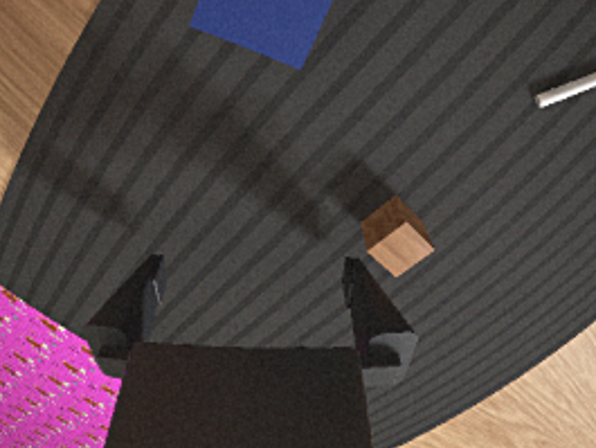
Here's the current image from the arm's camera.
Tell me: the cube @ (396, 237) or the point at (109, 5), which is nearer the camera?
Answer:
the point at (109, 5)
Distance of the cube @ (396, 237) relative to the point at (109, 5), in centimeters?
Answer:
around 13.7 cm
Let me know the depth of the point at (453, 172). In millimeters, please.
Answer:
around 168 mm
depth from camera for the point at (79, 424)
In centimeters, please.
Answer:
around 182.8 cm
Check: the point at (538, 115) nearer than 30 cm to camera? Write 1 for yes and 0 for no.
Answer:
1
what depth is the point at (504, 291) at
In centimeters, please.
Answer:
around 20.9 cm
